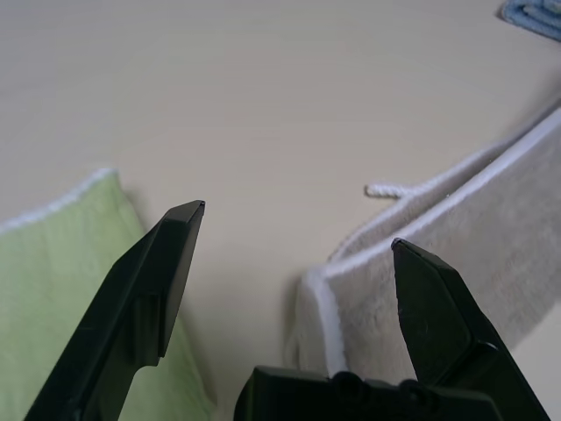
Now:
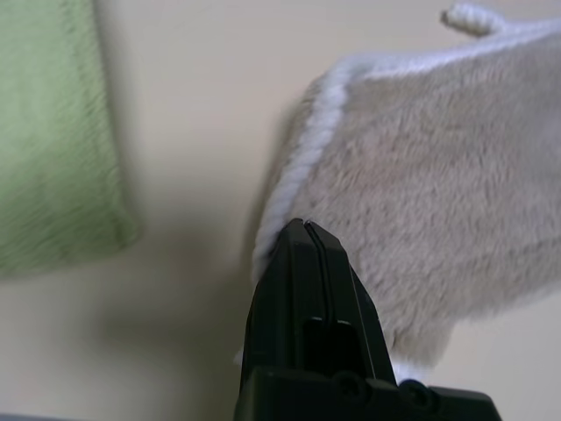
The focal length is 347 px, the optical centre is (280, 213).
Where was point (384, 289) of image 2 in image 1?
hidden
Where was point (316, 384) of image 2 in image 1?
on the gripper
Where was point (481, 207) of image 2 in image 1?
hidden
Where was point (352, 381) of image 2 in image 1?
on the gripper
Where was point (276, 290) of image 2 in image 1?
on the gripper
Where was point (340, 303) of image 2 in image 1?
on the gripper
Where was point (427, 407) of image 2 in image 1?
on the gripper
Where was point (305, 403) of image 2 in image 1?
on the gripper
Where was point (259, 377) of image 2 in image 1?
on the gripper
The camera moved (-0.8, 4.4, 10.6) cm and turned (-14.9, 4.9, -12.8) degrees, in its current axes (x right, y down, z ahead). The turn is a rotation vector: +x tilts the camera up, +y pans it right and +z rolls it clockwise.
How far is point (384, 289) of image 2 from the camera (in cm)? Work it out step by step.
Match in image 1: hidden, so can't triangulate
Depth ≈ 14.4 cm
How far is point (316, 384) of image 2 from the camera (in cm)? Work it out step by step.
Match in image 1: it moves with the camera, so can't triangulate
Depth ≈ 5.9 cm
